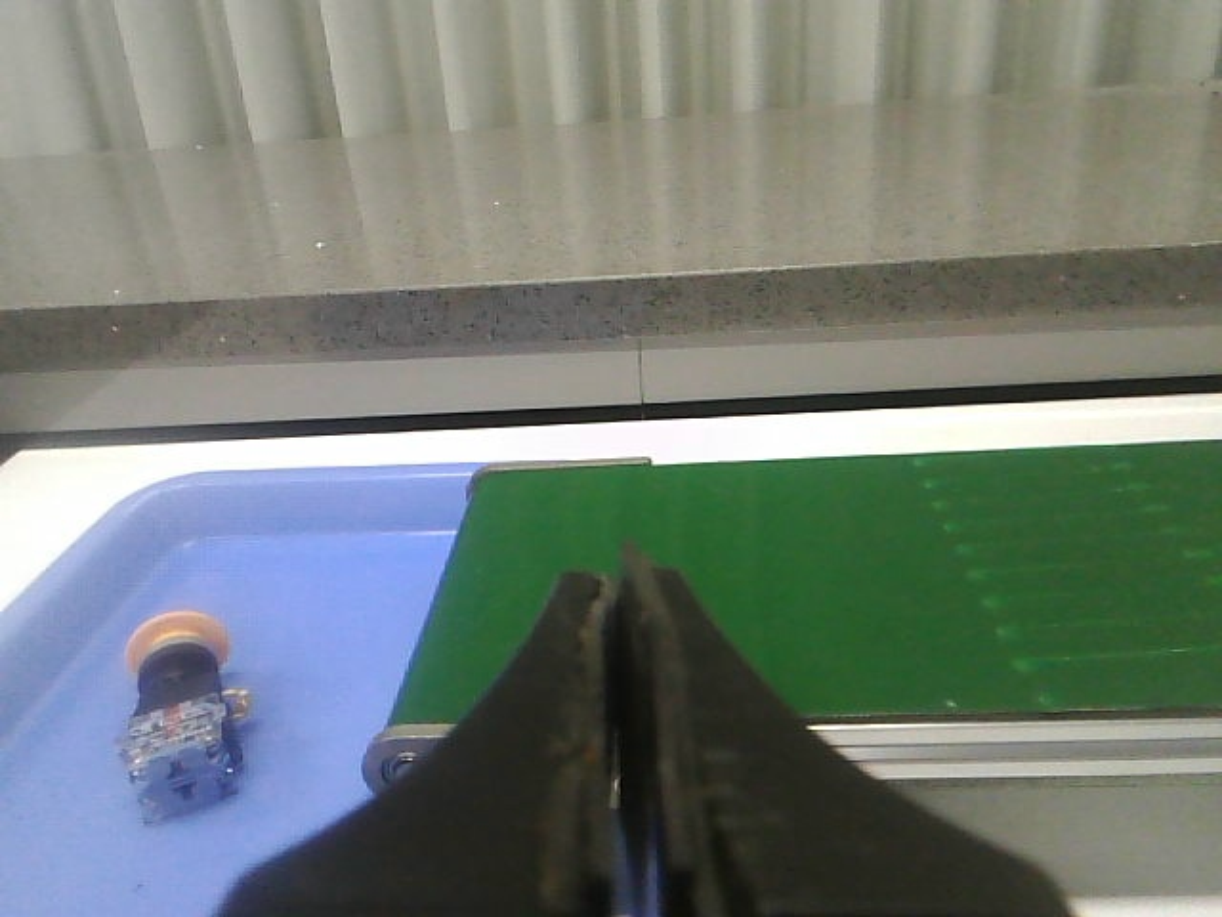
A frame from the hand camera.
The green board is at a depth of 31 centimeters.
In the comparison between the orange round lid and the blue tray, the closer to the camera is the orange round lid.
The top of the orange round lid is 3 centimeters above the tabletop.
